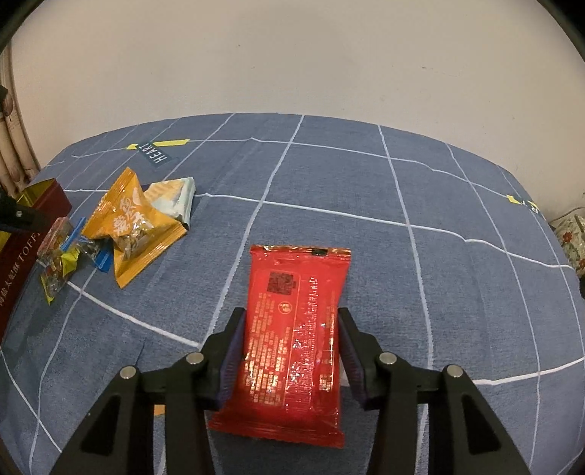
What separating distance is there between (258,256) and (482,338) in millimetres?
162

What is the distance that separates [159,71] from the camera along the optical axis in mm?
323

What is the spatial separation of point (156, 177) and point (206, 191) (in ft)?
0.28

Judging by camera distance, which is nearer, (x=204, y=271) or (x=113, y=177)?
(x=204, y=271)

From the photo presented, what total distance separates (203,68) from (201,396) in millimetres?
465

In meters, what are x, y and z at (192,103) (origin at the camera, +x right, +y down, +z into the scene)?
(-0.193, -0.267, 0.372)

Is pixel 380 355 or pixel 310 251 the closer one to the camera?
pixel 380 355

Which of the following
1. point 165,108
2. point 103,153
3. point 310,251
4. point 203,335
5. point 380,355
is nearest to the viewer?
point 380,355

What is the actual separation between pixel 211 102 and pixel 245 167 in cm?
24.7

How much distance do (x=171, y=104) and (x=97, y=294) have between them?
415mm

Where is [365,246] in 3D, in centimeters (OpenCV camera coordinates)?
(5.2, 0.6, 16.3)

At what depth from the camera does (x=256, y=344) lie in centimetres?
9.9

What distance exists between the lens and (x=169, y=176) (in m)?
0.23

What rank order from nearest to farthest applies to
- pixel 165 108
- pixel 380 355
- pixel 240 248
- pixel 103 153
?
1. pixel 380 355
2. pixel 240 248
3. pixel 103 153
4. pixel 165 108

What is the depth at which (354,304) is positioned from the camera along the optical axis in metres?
0.13

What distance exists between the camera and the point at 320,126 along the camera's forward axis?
32.6cm

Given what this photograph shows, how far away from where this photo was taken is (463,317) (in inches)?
4.72

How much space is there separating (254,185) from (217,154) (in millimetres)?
91

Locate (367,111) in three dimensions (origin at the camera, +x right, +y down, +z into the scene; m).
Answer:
(0.124, -0.211, 0.334)

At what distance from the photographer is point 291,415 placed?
0.256 ft

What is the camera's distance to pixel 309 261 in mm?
134

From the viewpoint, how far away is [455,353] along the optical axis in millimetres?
104
